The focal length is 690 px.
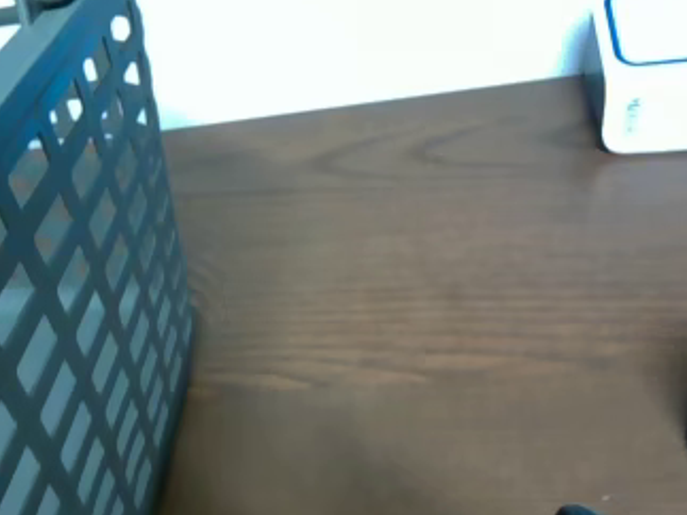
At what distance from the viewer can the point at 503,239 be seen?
20.36 inches

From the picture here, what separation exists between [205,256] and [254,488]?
211 millimetres

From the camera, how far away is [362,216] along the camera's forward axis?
55.3 centimetres

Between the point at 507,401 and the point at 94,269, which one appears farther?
the point at 507,401

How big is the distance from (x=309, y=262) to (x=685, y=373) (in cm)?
24.5

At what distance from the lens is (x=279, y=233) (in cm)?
54.6

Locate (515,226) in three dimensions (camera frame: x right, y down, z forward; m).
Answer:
(0.120, -0.021, 0.526)

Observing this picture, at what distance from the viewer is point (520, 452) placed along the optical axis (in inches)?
15.20

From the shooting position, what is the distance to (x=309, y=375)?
434 millimetres

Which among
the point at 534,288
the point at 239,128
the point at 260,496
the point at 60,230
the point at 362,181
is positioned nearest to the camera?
the point at 60,230

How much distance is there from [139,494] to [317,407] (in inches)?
5.06

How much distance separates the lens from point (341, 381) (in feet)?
1.405

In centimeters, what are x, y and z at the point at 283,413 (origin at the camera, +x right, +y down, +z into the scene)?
(-3.7, 9.4, 41.3)

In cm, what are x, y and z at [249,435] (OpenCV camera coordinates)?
(-5.6, 10.5, 40.2)

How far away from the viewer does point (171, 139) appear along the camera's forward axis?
2.222ft

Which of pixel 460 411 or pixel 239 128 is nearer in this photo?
pixel 460 411

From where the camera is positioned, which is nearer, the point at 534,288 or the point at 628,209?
the point at 534,288

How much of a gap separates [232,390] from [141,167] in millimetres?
177

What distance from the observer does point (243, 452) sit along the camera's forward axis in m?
0.393

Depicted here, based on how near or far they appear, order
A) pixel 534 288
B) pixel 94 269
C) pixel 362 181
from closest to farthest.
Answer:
pixel 94 269, pixel 534 288, pixel 362 181

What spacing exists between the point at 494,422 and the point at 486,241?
0.156 metres

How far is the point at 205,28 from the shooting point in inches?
24.89

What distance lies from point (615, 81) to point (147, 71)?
1.203 ft
